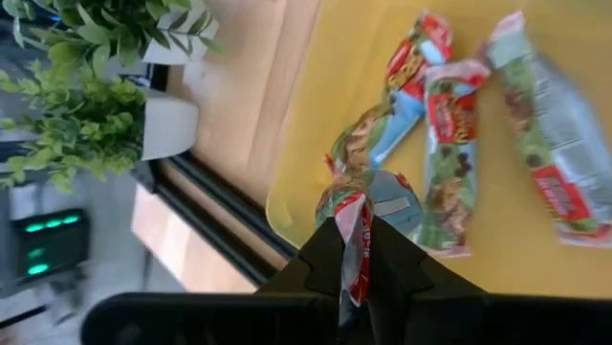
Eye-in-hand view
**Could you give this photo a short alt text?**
Black gripper holding a colorful wrapped packet

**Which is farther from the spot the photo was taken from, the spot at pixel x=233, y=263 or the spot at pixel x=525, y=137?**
the spot at pixel x=233, y=263

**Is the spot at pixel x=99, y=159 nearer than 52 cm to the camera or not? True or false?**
true

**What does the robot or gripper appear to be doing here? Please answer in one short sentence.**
It seems to be picking up a colorful wrapped packet from a yellow surface.

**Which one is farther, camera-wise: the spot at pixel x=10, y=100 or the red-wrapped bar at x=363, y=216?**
the spot at pixel x=10, y=100

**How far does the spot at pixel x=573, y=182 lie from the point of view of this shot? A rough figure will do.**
about 16 cm

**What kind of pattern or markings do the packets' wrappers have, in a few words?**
Colorful printed designs with red patches

